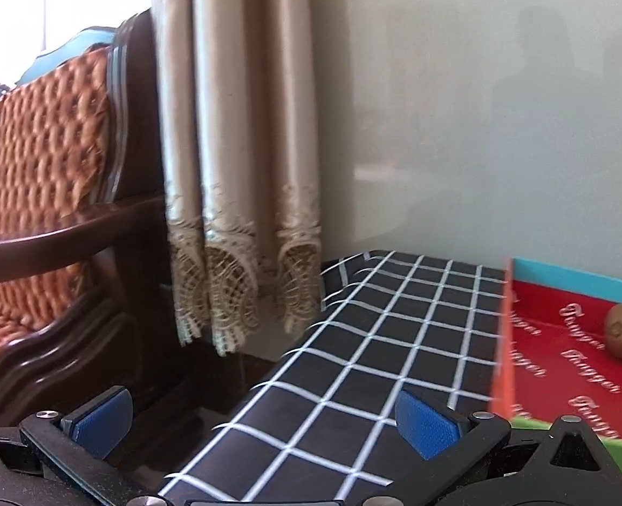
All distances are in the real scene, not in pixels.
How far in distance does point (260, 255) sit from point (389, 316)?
10.59 inches

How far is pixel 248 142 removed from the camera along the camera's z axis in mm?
498

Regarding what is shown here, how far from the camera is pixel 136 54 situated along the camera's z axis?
0.528m

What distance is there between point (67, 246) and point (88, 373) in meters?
0.204

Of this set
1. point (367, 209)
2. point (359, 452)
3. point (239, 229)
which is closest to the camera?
point (359, 452)

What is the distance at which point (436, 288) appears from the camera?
1.373ft

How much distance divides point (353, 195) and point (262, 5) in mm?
306

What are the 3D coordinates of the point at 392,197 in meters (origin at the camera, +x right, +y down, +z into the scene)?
(0.119, -0.081, 0.575)

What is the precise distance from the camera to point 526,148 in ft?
1.558

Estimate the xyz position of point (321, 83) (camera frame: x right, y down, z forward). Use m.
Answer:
(0.021, -0.254, 0.568)

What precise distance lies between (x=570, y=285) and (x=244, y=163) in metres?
0.396

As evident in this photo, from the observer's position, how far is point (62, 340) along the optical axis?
0.495m

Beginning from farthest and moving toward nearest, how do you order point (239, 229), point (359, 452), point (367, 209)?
point (367, 209) → point (239, 229) → point (359, 452)

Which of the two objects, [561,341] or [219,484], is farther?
[561,341]

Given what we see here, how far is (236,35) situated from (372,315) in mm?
368

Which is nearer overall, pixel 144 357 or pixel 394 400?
pixel 394 400

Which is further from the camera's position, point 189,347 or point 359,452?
point 189,347

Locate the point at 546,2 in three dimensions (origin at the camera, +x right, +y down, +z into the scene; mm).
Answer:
(327, -345, 398)

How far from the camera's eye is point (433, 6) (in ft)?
1.537

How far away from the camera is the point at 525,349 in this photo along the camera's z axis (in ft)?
0.972

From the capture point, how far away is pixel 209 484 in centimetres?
17.2

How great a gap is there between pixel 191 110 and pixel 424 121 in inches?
12.21

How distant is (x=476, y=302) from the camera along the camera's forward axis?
0.389 metres
